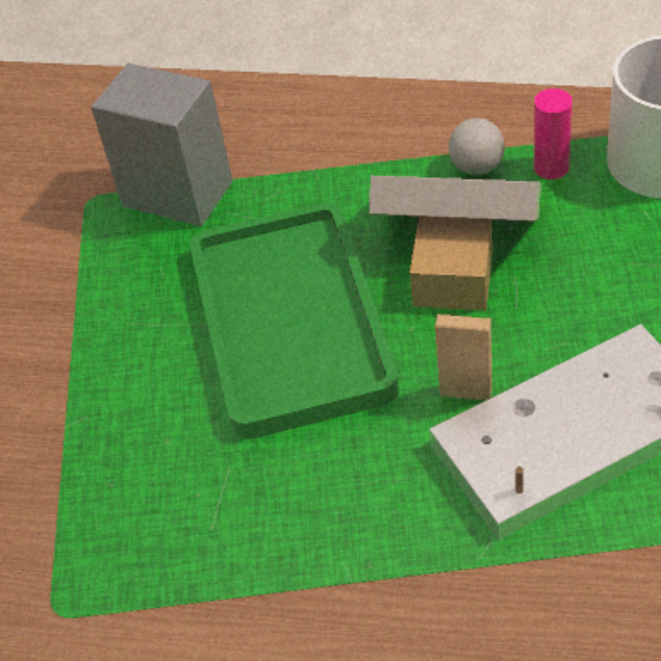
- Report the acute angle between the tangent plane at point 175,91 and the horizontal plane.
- 0 deg.
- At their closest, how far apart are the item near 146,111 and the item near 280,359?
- 0.02 meters.
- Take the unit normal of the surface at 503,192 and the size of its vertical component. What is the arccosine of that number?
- 47 deg.
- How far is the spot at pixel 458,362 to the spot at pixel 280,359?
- 0.12 meters.
